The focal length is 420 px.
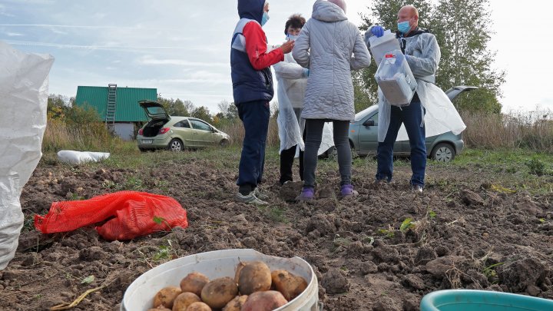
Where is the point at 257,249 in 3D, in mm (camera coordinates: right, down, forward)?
(-108, 545, 2432)

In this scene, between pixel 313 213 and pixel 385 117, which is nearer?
pixel 313 213

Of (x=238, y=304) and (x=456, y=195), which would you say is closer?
(x=238, y=304)

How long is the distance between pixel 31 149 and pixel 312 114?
7.20 ft

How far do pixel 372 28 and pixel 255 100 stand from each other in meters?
1.50

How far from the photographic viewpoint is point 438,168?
749 cm

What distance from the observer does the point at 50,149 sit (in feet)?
32.7

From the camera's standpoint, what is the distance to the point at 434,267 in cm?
209

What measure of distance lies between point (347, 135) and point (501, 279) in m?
2.06

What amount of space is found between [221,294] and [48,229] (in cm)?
177

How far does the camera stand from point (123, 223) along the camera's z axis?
2.66m

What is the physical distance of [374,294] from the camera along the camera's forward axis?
1.93 metres

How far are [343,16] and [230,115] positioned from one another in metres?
30.8

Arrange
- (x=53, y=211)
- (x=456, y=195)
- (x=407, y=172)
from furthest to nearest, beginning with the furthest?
1. (x=407, y=172)
2. (x=456, y=195)
3. (x=53, y=211)

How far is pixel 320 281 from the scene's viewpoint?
2004 mm

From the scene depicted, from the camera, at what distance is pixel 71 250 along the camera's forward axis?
2480 millimetres

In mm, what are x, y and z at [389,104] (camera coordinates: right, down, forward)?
(1172, -532, 4363)

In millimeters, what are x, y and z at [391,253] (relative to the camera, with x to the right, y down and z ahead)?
(629, 538, 2311)

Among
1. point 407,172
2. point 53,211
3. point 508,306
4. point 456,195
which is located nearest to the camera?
point 508,306

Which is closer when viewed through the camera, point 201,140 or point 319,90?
point 319,90

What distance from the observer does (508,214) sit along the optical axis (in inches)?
130

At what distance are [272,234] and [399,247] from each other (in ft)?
2.64

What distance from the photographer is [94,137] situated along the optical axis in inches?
453
